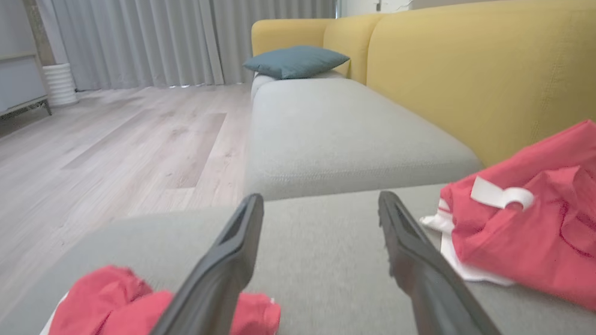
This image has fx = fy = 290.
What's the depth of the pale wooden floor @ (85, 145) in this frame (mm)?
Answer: Approximately 1808 mm.
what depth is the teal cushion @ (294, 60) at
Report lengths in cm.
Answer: Approximately 164.9 cm.
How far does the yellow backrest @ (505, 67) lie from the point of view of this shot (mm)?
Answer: Approximately 630 mm.
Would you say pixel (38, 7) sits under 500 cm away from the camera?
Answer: Yes.
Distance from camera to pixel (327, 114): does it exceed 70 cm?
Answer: Yes.
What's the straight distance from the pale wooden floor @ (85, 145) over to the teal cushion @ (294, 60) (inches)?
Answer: Approximately 52.8 in.
